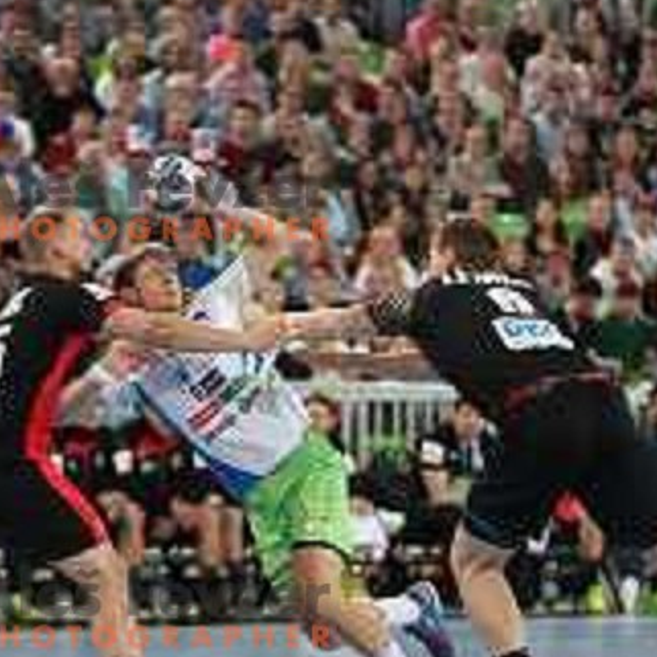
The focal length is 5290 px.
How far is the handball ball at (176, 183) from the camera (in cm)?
2107.8
